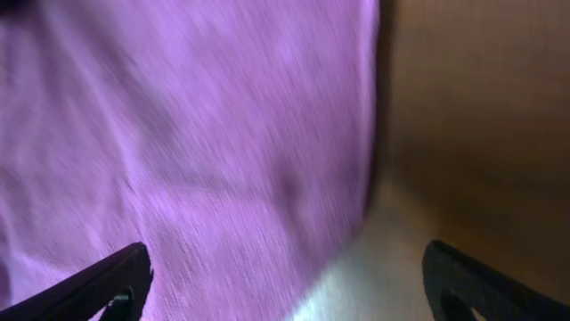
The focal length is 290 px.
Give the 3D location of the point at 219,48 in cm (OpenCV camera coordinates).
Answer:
(-3.3, -5.8, 15.0)

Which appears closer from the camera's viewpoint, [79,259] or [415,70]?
[415,70]

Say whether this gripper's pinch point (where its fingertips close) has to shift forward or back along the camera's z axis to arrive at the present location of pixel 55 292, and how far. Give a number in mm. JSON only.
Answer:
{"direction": "back", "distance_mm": 32}

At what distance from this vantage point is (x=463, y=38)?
4.16 inches

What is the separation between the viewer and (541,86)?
9.6 centimetres

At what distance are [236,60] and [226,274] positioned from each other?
0.108 m

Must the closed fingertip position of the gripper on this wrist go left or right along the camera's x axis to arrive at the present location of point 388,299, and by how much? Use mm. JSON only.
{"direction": "right", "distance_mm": 43}

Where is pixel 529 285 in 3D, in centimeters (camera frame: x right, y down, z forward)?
(8.3, 4.2, 9.6)

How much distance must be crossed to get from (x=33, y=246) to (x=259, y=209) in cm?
20.5

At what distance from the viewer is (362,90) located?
0.392 feet

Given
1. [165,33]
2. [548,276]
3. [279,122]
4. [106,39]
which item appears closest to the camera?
[548,276]

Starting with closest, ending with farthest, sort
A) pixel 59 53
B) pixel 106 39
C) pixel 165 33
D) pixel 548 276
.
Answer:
pixel 548 276 < pixel 165 33 < pixel 106 39 < pixel 59 53

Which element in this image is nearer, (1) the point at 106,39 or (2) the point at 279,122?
(2) the point at 279,122

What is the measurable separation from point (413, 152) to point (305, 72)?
0.057 meters

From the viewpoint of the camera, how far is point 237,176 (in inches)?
5.65

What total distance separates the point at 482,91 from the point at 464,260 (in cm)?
6.2

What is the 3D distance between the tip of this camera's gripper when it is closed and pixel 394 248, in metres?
0.048

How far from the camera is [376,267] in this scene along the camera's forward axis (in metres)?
0.117

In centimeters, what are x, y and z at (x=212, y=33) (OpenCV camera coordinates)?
(-3.7, -6.6, 15.2)

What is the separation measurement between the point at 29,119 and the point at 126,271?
0.223 meters

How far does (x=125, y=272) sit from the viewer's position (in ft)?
0.266

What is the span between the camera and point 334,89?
0.408 ft

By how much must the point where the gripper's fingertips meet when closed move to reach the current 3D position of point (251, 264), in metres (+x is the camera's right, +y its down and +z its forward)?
(-0.015, 0.016, 0.045)

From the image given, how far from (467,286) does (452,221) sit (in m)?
0.037

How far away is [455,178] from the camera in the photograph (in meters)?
0.106

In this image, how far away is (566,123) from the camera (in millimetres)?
93
